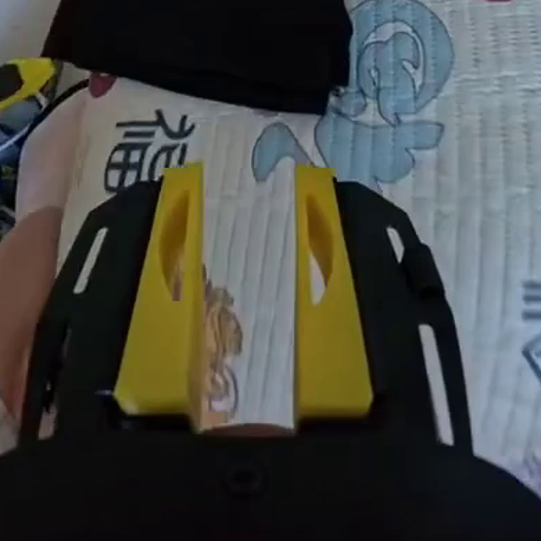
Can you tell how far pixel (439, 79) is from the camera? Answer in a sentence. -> From the viewpoint of this photo, pixel (439, 79) is 0.208 m away.
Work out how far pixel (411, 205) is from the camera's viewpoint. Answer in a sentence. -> From the lens, pixel (411, 205) is about 0.218 m away.
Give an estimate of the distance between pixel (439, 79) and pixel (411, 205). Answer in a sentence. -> Measured in 3D, the distance from pixel (439, 79) to pixel (411, 205) is 0.082 m.
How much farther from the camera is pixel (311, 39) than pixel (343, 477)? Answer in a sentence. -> Depth-wise, pixel (311, 39) exceeds pixel (343, 477) by 0.189 m.
